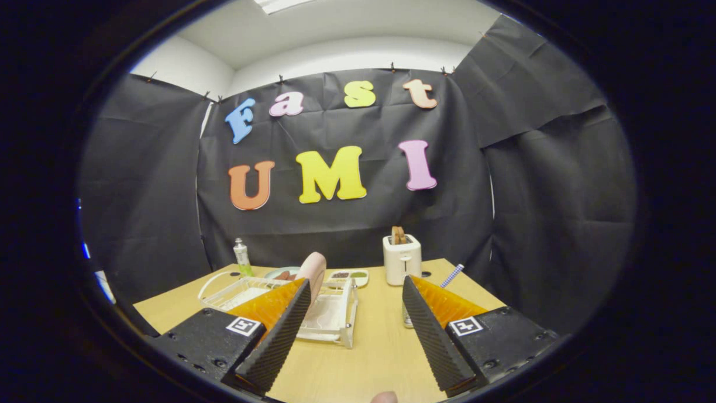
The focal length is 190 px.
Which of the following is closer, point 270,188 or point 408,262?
point 408,262

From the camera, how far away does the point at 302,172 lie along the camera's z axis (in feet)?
3.073

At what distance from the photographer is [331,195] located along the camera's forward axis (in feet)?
3.054

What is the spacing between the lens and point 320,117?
95.4 centimetres

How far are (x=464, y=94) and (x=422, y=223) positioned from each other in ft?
3.300

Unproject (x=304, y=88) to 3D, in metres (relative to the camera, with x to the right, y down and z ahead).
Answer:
(-0.348, -0.848, 0.971)

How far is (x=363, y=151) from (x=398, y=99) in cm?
45.4

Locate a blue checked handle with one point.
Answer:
[452,275]

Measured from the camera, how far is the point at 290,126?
95.1cm

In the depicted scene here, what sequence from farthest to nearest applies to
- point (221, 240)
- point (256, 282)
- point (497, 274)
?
1. point (221, 240)
2. point (497, 274)
3. point (256, 282)

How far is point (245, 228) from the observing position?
914 millimetres

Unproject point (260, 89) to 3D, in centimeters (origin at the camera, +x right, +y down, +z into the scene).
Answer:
(-71.0, -93.9, 98.0)

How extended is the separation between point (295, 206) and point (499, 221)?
1.095 m

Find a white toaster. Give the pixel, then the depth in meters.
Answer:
(402, 258), 0.567 meters

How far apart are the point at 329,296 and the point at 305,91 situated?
1254 millimetres

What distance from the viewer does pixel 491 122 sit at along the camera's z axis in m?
0.734

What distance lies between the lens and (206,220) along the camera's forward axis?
2.927 ft

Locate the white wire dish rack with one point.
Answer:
(331, 318)

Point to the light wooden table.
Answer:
[378,358]

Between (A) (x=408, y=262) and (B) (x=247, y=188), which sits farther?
(B) (x=247, y=188)

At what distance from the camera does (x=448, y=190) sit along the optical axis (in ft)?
3.023

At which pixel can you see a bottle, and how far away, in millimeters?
(241, 256), 635 millimeters

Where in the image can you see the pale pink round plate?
(313, 269)
